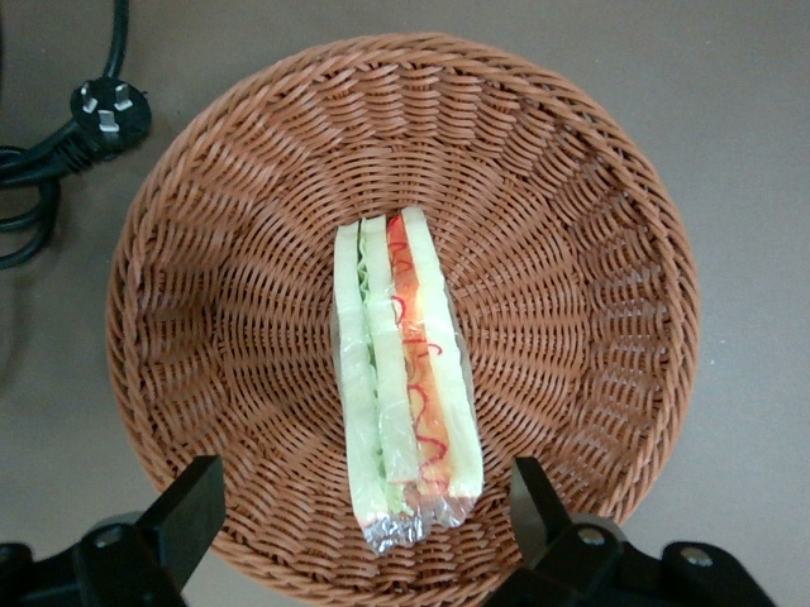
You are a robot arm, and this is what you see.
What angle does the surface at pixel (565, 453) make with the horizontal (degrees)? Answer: roughly 60°
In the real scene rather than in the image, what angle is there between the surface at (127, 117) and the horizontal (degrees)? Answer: roughly 40°
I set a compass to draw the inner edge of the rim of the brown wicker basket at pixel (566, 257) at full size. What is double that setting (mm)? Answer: roughly 272 mm
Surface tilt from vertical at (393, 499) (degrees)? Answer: roughly 68°
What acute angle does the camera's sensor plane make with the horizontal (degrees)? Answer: roughly 6°
